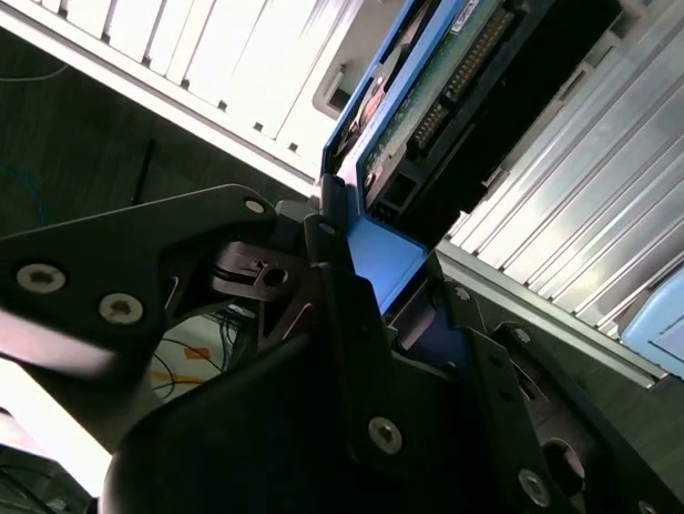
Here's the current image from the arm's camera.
[request] Is the separation between the disk at column 459, row 83 and the camera under 7 cm?
[1] Yes
[2] No
[reply] 2
[request] What distance separates the spot at column 175, row 30 from the camera?
[1] 39.7 cm
[2] 18.8 cm
[3] 27.3 cm
[4] 57.7 cm
[reply] 1
[request] 80 cm: is the spot at column 642, row 159 farther than that from the camera?
[1] Yes
[2] No
[reply] 2
